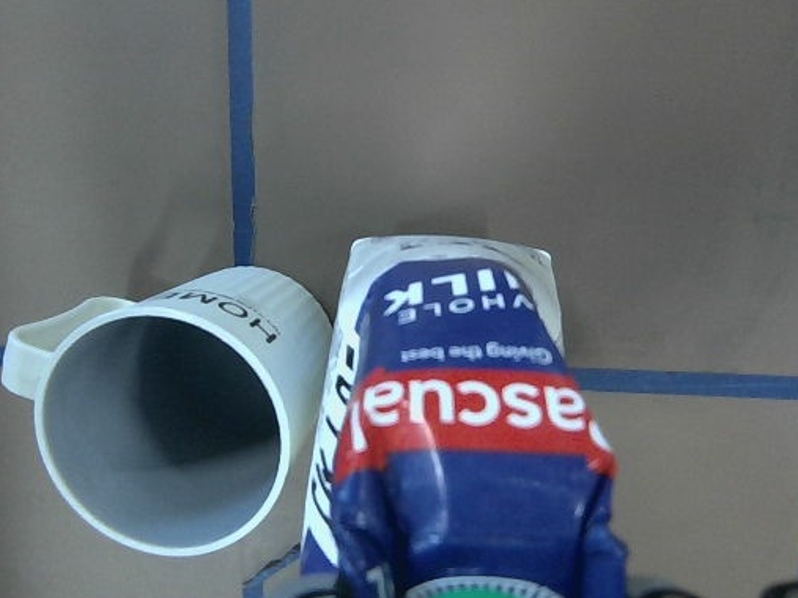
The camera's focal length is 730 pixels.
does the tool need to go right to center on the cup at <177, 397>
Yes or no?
no
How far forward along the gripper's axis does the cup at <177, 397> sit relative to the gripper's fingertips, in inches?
6.2 in
